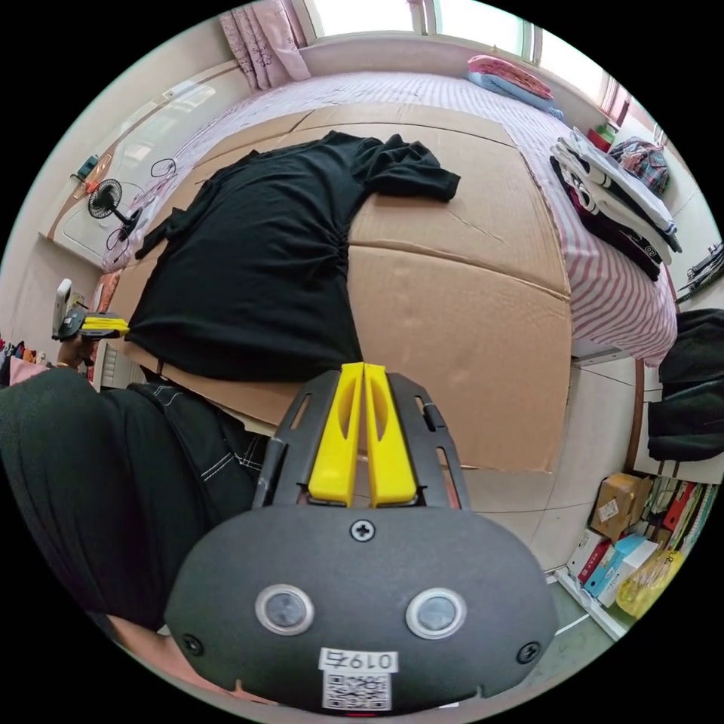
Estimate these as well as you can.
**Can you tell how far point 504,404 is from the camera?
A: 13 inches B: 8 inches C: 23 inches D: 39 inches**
B

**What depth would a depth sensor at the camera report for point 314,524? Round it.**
2 inches

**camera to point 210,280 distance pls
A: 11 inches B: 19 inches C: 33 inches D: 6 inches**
A

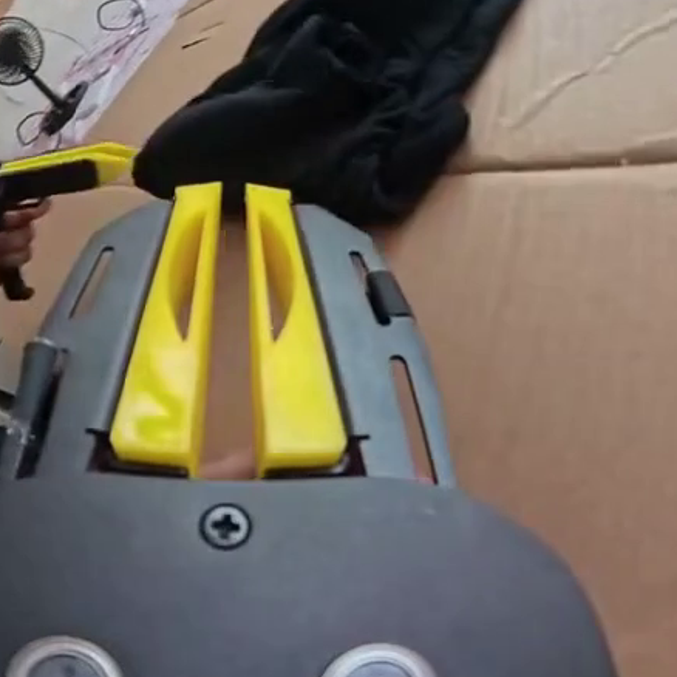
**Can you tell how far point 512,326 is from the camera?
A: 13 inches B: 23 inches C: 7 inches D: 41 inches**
C

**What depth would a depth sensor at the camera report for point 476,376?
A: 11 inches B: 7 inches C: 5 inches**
B

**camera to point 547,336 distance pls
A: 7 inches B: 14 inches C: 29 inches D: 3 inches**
A

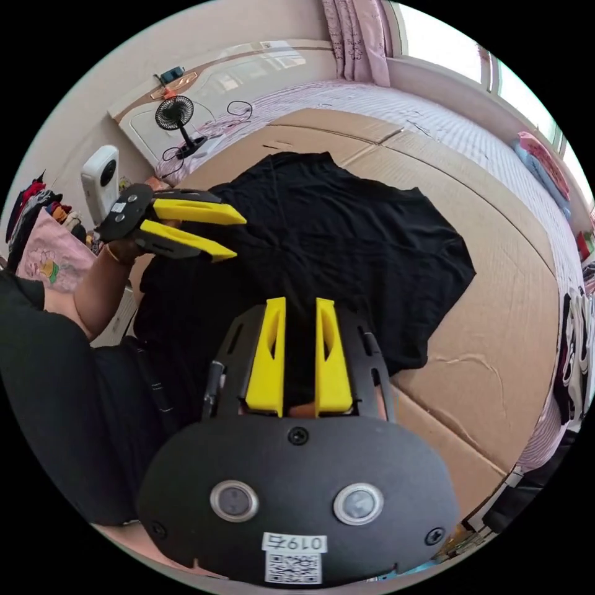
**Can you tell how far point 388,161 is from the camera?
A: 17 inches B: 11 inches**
B

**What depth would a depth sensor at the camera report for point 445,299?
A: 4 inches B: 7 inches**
B

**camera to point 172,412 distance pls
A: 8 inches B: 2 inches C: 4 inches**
A

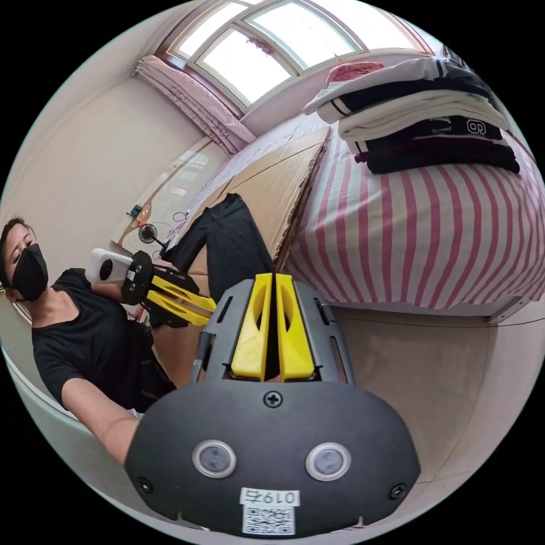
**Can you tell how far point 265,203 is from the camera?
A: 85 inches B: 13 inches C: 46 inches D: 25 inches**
B

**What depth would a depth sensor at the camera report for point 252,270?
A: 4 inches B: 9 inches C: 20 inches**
B

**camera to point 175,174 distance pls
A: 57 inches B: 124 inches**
A

